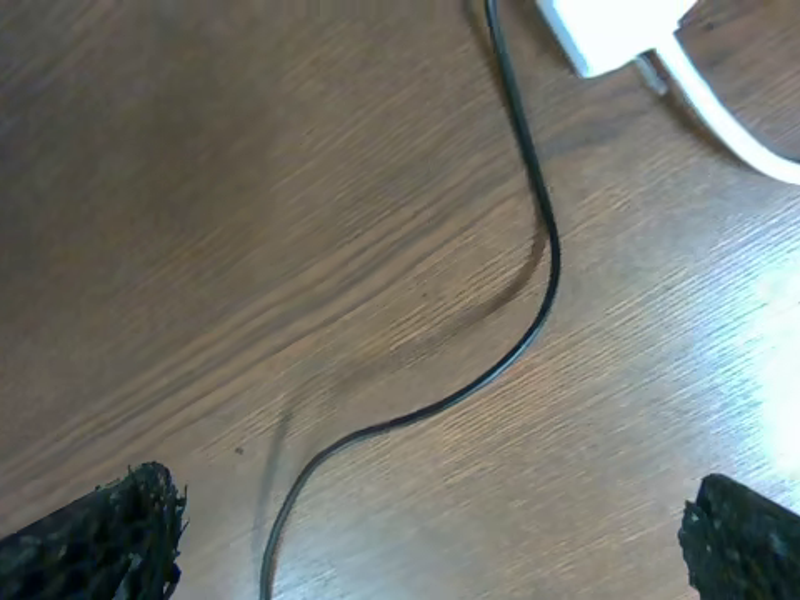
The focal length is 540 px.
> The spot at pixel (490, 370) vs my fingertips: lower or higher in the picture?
higher
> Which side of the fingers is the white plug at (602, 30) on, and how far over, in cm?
6.3 right
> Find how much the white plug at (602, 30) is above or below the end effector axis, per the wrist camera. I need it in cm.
7.9 up
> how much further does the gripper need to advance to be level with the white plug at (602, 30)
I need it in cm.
16.4
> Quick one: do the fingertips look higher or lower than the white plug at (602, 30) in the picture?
lower
